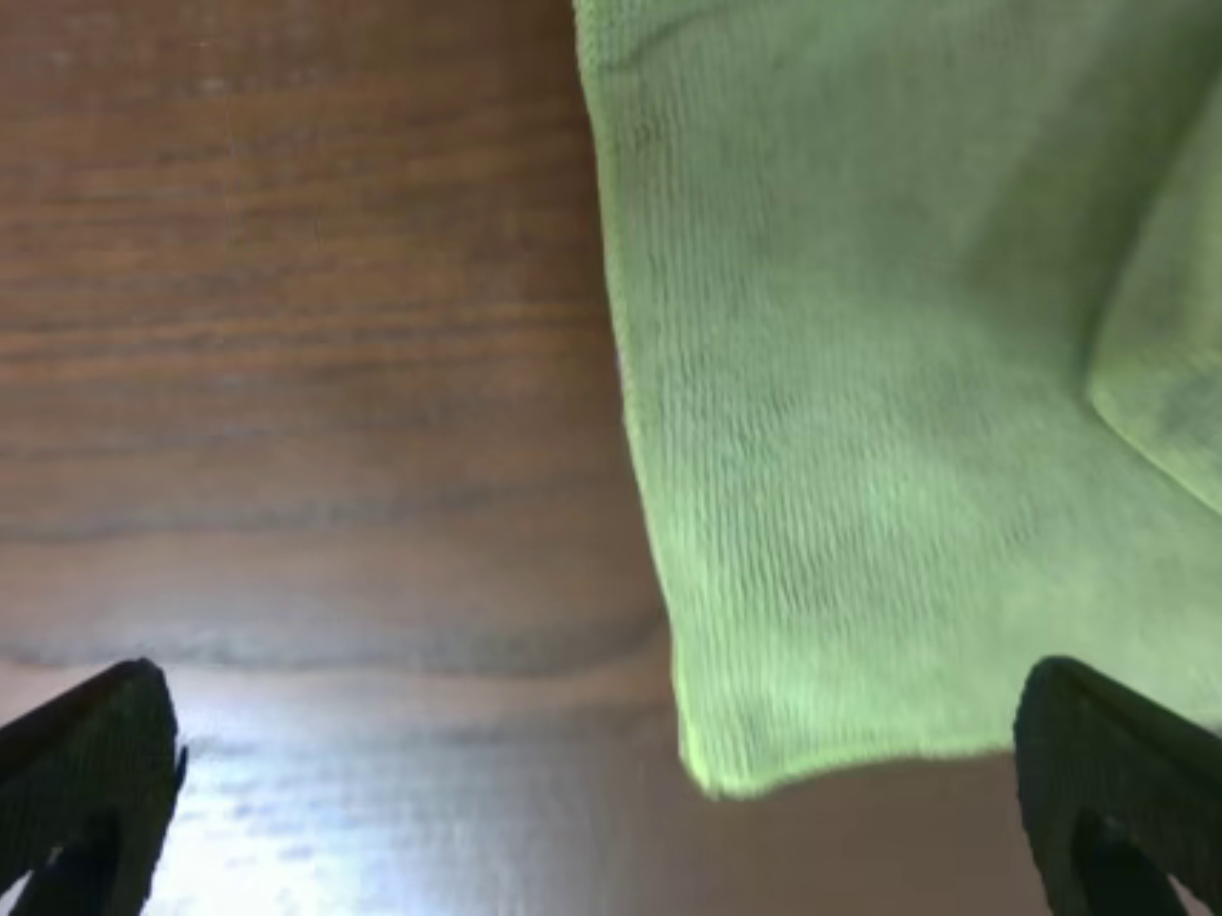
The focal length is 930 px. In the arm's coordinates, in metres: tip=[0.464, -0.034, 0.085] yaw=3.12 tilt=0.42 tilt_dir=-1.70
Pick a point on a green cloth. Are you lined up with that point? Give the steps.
Green cloth: pixel (1051, 141)
Going straight down, the gripper lands at: (561, 567)
Offset right in the picture: about 0.090 m
Offset up in the picture: about 0.082 m
Picture right, in the arm's axes = (cos(yaw), sin(yaw)) = (cos(3.12), sin(3.12)) = (-1.000, 0.022)
Picture up, in the arm's axes = (-sin(yaw), cos(yaw)) = (-0.022, -1.000)
Move = offset right * picture right + offset up * picture up = 0.090 * (-1.000, 0.022) + 0.082 * (-0.022, -1.000) = (-0.092, -0.080) m
Target = tip + move = (0.464, -0.034) + (-0.092, -0.080) = (0.372, -0.114) m
Length of the move = sqrt((-0.092)^2 + (-0.080)^2) = 0.122 m
Lined up (within 0.02 m)? 0.122 >= 0.02, so no
